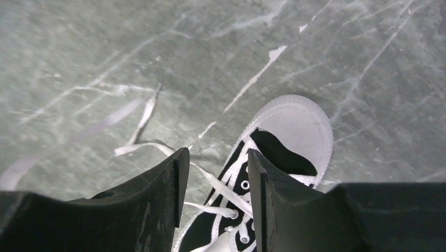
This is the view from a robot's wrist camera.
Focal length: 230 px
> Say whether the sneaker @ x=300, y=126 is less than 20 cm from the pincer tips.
Yes.
